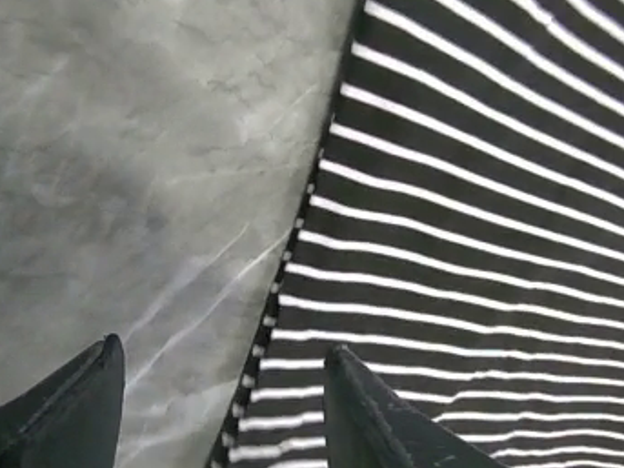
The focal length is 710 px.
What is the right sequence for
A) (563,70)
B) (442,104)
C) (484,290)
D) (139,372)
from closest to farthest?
(139,372)
(442,104)
(563,70)
(484,290)

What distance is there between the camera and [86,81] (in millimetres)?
140

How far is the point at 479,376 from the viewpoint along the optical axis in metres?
0.27

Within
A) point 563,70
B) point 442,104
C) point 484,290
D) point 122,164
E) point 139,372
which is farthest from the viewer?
point 484,290

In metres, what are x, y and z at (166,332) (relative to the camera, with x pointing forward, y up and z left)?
(0.176, -0.025, 0.037)

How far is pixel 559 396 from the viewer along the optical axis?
318 mm

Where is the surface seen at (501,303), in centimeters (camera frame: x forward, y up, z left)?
(25.9, -2.5, -6.7)

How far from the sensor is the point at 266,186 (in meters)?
0.18

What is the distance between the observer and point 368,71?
18.1cm

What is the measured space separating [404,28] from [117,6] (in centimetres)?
7.5

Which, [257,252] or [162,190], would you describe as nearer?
[162,190]

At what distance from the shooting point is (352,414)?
0.362ft

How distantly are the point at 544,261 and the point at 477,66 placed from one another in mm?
92

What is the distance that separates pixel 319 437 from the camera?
22.9 centimetres

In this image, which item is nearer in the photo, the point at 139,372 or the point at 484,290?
the point at 139,372

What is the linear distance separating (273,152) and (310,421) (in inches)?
3.68

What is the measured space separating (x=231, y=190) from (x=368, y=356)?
0.08 metres

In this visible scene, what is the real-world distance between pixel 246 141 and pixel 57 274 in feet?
0.17

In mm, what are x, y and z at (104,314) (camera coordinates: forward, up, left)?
(163, -19, 49)

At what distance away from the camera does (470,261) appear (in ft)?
0.78

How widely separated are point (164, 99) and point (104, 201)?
2.5 centimetres

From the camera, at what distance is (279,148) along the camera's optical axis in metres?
0.17

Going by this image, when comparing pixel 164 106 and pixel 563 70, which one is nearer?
pixel 164 106
